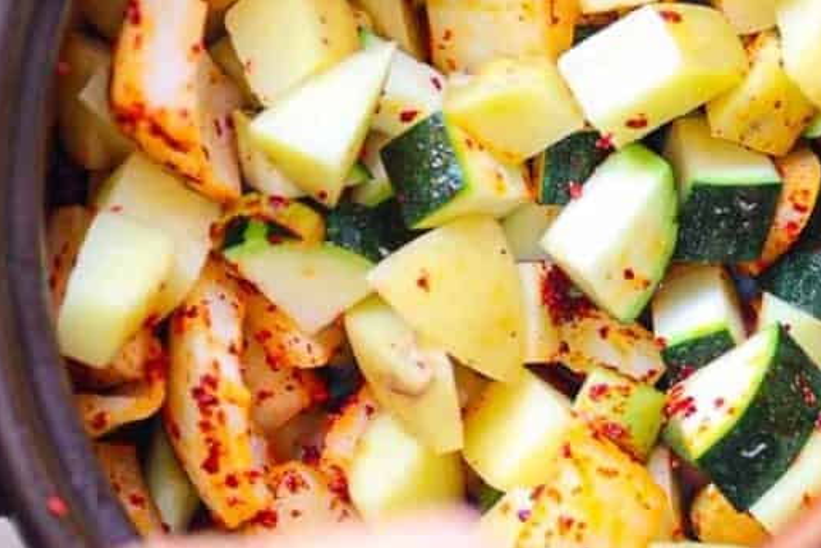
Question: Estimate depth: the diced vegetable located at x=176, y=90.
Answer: About 21.3 inches

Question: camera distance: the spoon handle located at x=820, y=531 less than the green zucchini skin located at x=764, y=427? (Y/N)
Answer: Y

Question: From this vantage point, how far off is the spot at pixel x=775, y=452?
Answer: About 22.1 inches

